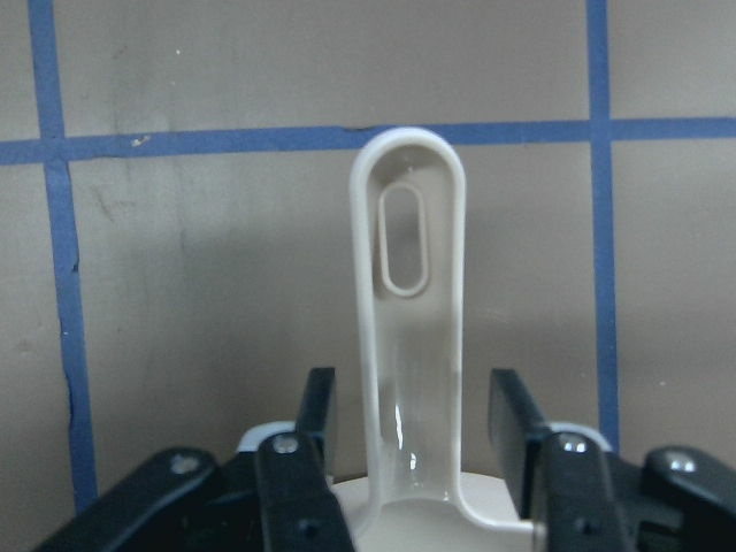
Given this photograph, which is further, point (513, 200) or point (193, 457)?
point (513, 200)

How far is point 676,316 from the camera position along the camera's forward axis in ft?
0.801

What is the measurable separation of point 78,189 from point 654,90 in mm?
259

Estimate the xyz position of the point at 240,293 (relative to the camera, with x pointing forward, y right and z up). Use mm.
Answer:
(229, -57, -8)

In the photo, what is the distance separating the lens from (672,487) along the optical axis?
0.315ft

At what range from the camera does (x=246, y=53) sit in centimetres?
23.0

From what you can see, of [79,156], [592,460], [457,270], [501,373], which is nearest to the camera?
[592,460]

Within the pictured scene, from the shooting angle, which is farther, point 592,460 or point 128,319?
point 128,319

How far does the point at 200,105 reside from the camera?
0.228 meters

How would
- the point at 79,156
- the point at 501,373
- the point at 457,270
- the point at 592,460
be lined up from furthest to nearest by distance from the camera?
the point at 79,156, the point at 457,270, the point at 501,373, the point at 592,460

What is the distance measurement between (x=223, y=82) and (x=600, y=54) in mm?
169

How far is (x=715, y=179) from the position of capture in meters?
0.246

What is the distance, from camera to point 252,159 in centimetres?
23.0

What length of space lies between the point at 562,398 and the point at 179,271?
17.8cm

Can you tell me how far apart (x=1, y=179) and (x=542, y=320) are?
9.47 inches

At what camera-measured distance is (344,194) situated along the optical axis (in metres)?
0.232

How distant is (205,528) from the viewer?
9.6cm

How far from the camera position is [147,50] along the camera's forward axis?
0.227 m

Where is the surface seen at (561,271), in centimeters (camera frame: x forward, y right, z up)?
(24.0, 8.5, 0.1)

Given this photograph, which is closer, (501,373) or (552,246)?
(501,373)

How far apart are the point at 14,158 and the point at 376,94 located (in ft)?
0.511

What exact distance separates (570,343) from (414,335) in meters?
0.105

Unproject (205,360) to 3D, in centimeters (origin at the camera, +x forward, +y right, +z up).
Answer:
(22.8, -7.2, -3.7)
